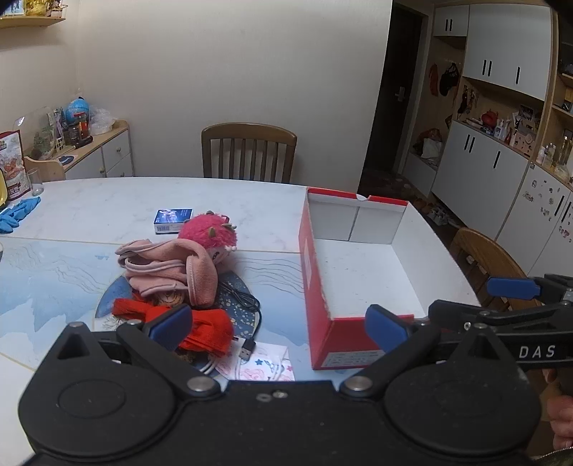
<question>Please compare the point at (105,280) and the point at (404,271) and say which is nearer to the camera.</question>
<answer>The point at (105,280)</answer>
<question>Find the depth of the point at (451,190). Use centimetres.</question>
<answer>213.1 cm</answer>
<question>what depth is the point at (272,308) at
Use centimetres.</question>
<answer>38.3 cm</answer>
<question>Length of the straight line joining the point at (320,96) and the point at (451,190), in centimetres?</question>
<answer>172.8 cm</answer>
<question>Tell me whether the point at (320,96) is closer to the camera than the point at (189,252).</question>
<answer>No</answer>
